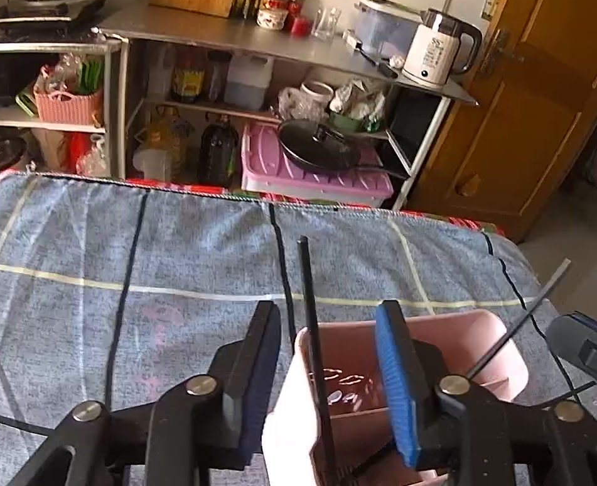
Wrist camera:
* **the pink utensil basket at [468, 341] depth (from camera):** 25.2 cm
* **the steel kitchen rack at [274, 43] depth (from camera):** 105.9 cm
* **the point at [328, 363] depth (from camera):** 21.9 cm
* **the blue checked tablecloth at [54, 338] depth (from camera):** 28.8 cm
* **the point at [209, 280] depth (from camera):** 38.5 cm
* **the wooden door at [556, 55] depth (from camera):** 111.0 cm
